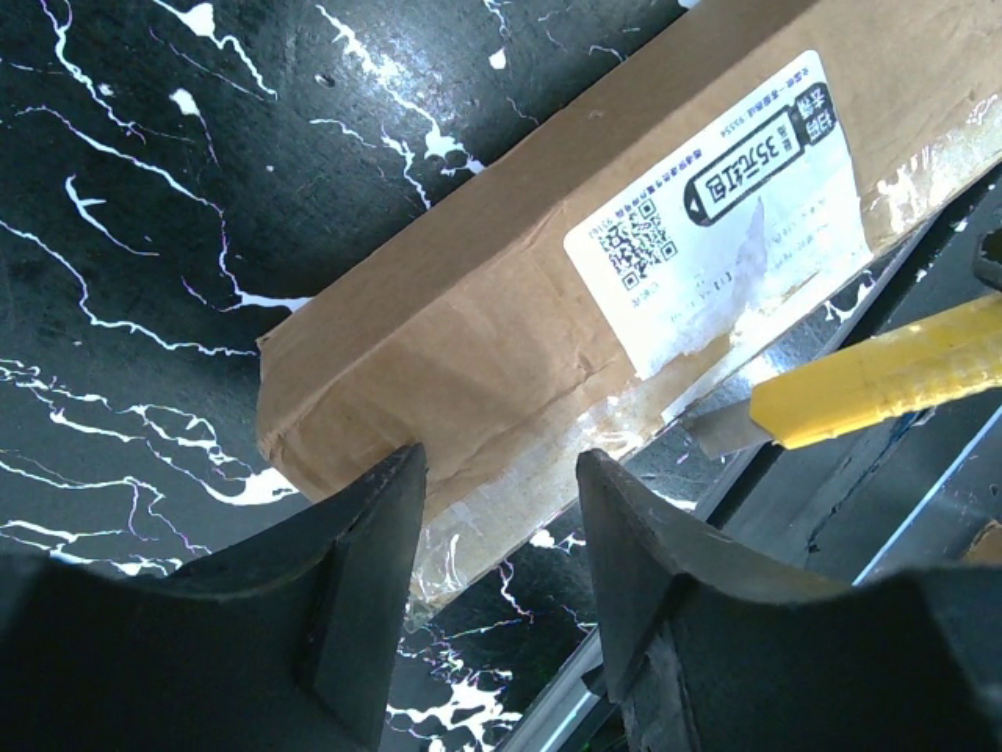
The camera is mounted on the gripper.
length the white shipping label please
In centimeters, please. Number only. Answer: 7.6
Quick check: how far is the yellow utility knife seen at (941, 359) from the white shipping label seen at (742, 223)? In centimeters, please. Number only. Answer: 5.3
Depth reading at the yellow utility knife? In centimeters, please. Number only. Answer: 13.2
